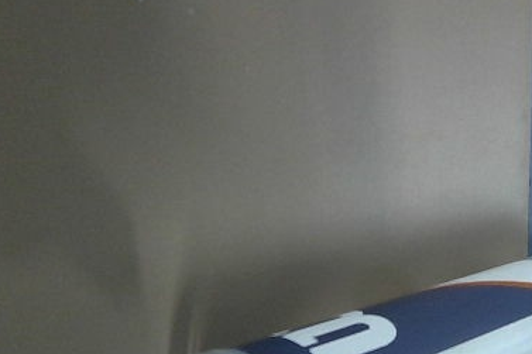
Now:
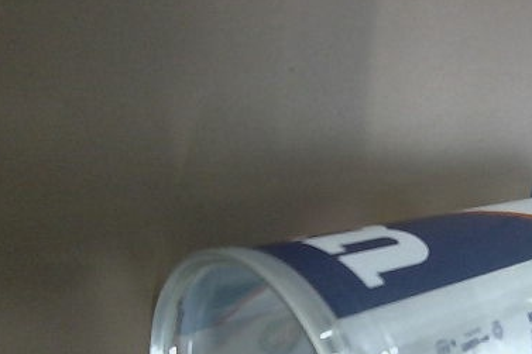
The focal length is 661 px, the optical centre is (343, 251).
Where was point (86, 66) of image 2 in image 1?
[74, 221]
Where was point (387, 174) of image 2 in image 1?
[369, 259]
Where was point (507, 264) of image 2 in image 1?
[469, 335]
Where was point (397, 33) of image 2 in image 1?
[354, 138]
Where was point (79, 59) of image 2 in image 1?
[68, 217]
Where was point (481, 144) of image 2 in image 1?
[463, 217]
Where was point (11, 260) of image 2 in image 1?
out of view
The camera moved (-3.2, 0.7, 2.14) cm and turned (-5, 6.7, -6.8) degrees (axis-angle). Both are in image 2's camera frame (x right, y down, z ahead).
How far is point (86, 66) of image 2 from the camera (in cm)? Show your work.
Same point in image 1: (74, 221)
Lens distortion: small
Without the rotation = (74, 221) rotated by (5, -6.7, 6.8) degrees = (-15, 121)
Parallax in x = -15 − 86 = -101 px
Pixels from centre = -15 − 343 = -358 px
Depth = (focal length × move right − pixels from centre × move ahead) ÷ parallax = (661 × (-3.2) − (-358) × 2.14) ÷ (-101) = (-2115.2 − (-766.12)) ÷ (-101) = -1349.08 ÷ (-101) = 13.4 cm
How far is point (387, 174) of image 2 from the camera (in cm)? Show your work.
Same point in image 1: (369, 259)
Lens distortion: small
Without the rotation = (369, 259) rotated by (5, -6.7, 6.8) degrees = (294, 200)
Parallax in x = 294 − 387 = -93 px
Pixels from centre = 294 − 343 = -49 px
Depth = (focal length × move right − pixels from centre × move ahead) ÷ parallax = (661 × (-3.2) − (-49) × 2.14) ÷ (-93) = (-2115.2 − (-104.86)) ÷ (-93) = -2010.34 ÷ (-93) = 21.6 cm
